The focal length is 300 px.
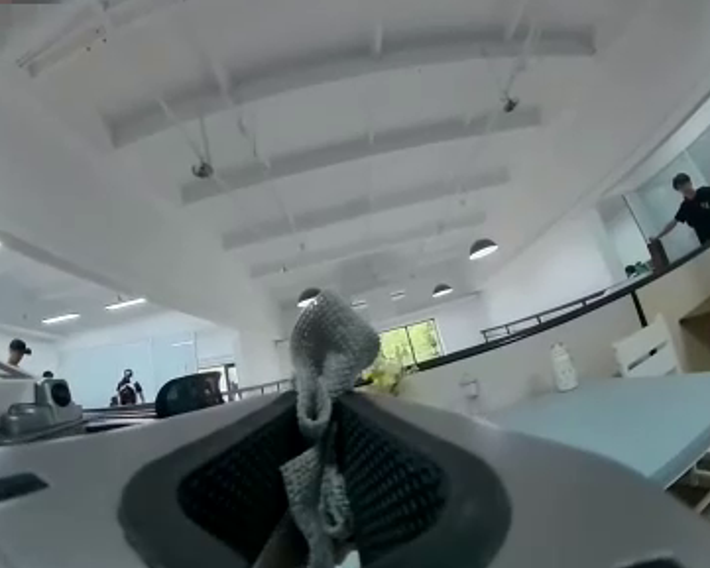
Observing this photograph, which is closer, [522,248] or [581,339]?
[581,339]

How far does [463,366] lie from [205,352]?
521.9cm

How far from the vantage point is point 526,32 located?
7.733 ft

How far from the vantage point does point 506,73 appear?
116.55 inches

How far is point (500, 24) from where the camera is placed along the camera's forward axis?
7.382 ft

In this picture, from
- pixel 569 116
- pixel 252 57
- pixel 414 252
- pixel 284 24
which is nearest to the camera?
pixel 284 24

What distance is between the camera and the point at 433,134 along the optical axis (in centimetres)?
378.0

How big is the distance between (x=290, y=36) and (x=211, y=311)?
3816mm

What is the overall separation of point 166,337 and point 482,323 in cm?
661.1

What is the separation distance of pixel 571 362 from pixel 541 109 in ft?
14.76

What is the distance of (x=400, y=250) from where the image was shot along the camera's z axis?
679.0cm

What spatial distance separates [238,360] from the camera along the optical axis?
5112mm

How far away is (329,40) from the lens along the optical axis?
210.0 centimetres

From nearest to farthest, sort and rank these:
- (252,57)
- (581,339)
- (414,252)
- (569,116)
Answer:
(581,339) < (252,57) < (569,116) < (414,252)

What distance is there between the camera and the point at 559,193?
4296 mm

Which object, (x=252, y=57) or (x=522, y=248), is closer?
(x=252, y=57)

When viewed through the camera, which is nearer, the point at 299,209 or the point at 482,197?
the point at 299,209

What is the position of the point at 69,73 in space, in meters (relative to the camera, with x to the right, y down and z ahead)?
(-2.292, -1.636, 1.386)

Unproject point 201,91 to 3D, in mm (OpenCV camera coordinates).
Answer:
(-1405, -1761, 2163)

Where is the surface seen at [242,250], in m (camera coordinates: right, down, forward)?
(-2.061, -0.588, 5.190)

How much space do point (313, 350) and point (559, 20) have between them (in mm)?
4266

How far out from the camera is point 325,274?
6789 millimetres

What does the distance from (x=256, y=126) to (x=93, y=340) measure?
5651 mm
